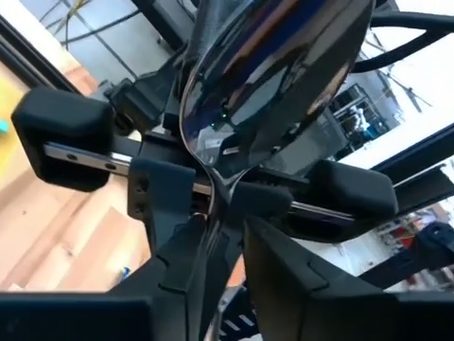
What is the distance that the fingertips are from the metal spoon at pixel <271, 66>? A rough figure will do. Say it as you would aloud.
two inches
